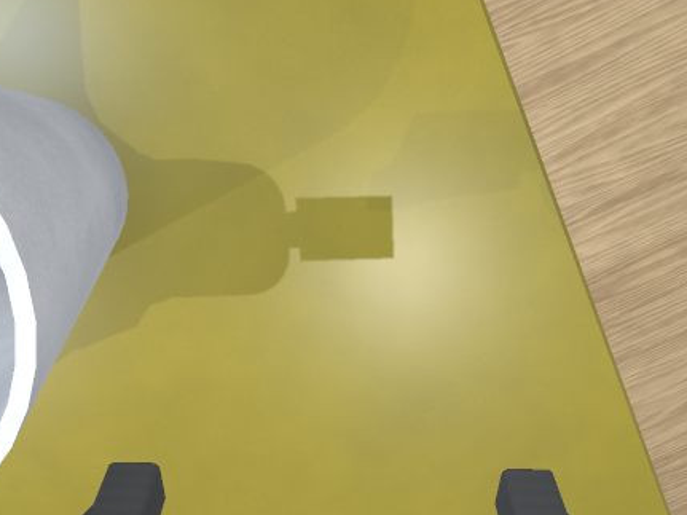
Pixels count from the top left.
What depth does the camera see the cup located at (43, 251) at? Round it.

10 cm from the camera.

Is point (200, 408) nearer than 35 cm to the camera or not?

yes

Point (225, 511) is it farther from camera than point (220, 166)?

yes

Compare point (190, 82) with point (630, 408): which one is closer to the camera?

Point (190, 82) sits closer.

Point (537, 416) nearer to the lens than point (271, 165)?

no

